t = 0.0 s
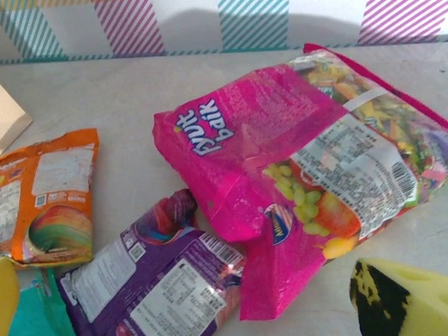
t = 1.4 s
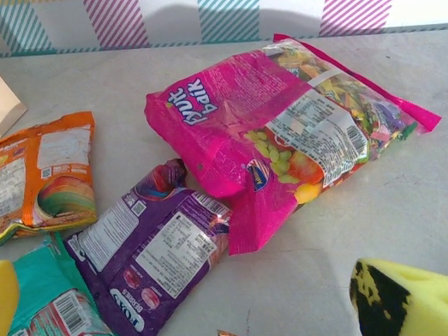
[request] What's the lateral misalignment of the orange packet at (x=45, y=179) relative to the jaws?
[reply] The TCP must translate sideways to align with the orange packet at (x=45, y=179), by 14.5 cm left.
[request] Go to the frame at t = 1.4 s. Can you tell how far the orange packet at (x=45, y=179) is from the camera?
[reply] The orange packet at (x=45, y=179) sits 36.2 cm from the camera.
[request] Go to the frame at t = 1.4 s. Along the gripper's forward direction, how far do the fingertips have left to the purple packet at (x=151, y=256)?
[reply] Moving straight along its axis, the tool tip reaches the level of the purple packet at (x=151, y=256) after 15.9 cm.
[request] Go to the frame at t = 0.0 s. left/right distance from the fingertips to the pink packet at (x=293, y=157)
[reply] The horizontal offset in the image from the tool tip to the pink packet at (x=293, y=157) is 9.6 cm right.
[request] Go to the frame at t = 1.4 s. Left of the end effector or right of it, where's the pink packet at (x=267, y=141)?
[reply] For alignment with the pink packet at (x=267, y=141), the direction of travel is right.
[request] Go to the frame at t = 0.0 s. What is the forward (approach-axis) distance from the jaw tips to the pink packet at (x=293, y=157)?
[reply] The pink packet at (x=293, y=157) lies ahead of the gripper tips, along the gripper axis, by 18.7 cm.
